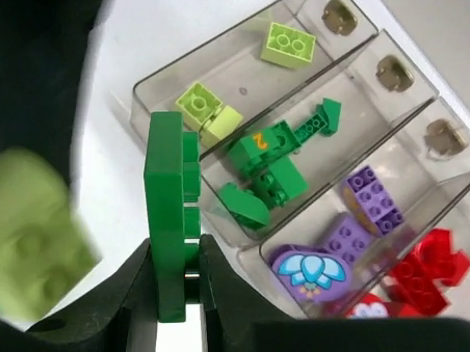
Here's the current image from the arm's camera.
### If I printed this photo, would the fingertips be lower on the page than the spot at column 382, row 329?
No.

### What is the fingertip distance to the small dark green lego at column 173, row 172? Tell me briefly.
About 0.053 m.

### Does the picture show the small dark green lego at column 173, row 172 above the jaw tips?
Yes.

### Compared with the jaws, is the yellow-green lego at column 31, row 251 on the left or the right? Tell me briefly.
From what I can see, left.

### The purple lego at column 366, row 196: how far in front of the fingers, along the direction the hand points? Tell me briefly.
Roughly 0.158 m ahead of the tips.

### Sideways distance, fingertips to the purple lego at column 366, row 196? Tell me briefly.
From here, 0.165 m to the right.

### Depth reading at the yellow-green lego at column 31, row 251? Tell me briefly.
Looks like 0.126 m.

